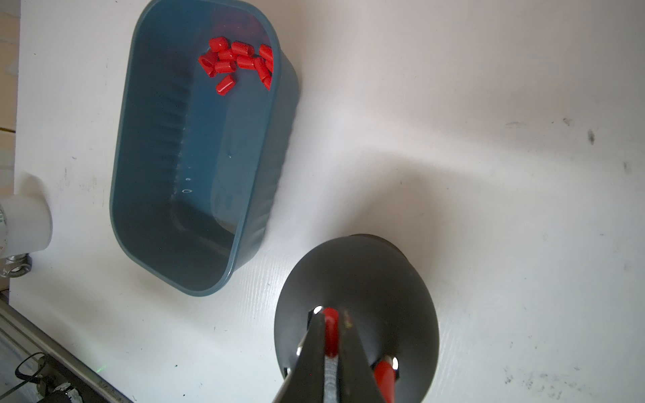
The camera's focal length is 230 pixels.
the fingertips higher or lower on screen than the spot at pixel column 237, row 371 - higher
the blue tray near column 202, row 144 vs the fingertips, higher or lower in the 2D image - higher
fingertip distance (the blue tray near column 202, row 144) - 27 centimetres
